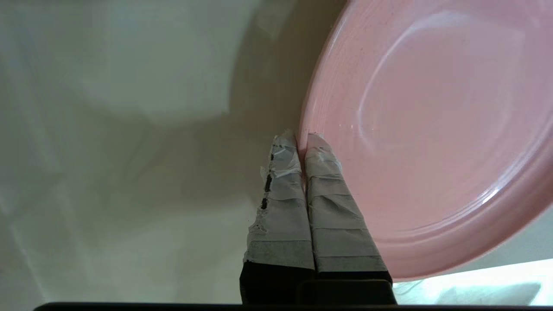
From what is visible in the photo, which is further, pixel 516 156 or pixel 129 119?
pixel 516 156

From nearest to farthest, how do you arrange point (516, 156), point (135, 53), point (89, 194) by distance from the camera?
point (135, 53) < point (89, 194) < point (516, 156)

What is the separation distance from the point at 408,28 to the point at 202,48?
99 mm

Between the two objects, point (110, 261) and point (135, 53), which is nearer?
point (135, 53)

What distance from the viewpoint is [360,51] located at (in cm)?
13.3

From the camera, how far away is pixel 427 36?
141 mm

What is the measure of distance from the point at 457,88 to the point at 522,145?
0.225 feet

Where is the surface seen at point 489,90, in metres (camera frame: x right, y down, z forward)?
(0.123, -0.040, 0.164)

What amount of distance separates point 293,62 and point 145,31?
66 mm

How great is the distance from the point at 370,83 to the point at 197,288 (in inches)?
6.52

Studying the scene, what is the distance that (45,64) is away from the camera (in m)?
0.116

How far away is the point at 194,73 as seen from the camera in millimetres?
128

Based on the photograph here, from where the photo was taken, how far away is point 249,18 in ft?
0.403

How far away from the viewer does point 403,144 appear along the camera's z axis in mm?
167

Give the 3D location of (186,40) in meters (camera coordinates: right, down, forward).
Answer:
(-0.041, -0.051, 0.122)

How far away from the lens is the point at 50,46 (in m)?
0.113

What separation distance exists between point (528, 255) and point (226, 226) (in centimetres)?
26.0

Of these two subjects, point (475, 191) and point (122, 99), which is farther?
point (475, 191)

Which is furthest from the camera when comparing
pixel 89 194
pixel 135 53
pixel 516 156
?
pixel 516 156

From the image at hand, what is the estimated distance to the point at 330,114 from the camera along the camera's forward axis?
0.144 m

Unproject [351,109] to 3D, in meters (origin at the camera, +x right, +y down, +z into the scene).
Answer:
(0.038, -0.026, 0.147)

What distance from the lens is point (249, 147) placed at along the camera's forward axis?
14.9cm

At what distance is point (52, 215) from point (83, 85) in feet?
0.241
